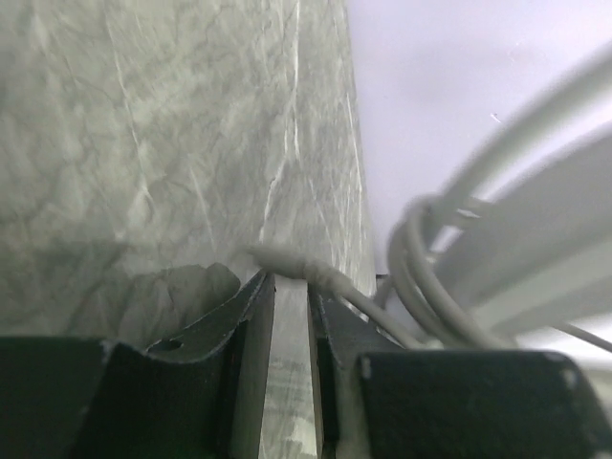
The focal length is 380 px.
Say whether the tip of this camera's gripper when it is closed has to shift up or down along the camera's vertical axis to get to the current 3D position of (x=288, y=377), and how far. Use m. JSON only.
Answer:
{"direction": "down", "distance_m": 0.058}

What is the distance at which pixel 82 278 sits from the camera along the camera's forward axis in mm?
80

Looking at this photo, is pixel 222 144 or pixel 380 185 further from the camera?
pixel 380 185

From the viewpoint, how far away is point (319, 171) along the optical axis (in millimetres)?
245

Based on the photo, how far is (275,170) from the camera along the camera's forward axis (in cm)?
17.8

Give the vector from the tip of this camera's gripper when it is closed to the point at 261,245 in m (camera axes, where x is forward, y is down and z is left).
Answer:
(0.015, -0.012, 0.013)

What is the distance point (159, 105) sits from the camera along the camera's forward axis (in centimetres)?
10.2

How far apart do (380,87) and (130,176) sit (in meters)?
0.378

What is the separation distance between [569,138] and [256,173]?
382 mm

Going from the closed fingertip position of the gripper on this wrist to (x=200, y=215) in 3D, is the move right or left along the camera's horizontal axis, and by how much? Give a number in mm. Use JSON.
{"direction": "left", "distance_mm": 28}

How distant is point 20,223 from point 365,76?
40.3 cm

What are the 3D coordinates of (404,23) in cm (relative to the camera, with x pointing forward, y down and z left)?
(37.4, -21.0, -10.1)

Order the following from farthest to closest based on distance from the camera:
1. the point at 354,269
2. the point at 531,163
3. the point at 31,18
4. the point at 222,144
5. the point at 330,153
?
the point at 531,163 > the point at 354,269 > the point at 330,153 > the point at 222,144 > the point at 31,18

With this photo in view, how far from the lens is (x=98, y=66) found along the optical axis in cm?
8.3

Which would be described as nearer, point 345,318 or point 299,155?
point 345,318

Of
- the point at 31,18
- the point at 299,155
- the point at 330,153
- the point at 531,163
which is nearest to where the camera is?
the point at 31,18

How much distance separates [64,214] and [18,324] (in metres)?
0.022

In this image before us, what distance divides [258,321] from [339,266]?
20.5 cm

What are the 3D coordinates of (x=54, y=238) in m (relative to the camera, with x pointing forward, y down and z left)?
(0.074, 0.001, 0.050)

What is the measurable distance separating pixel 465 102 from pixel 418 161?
0.273 ft

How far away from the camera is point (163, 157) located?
0.342 feet

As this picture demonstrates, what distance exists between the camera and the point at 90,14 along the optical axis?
81 millimetres

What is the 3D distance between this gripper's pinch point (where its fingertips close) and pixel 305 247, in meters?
0.071

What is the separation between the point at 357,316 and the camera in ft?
0.309

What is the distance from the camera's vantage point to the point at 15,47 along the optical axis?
2.64 inches

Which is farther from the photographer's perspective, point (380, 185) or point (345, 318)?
point (380, 185)

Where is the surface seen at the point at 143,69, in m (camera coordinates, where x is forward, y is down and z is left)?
(0.096, -0.042, 0.042)
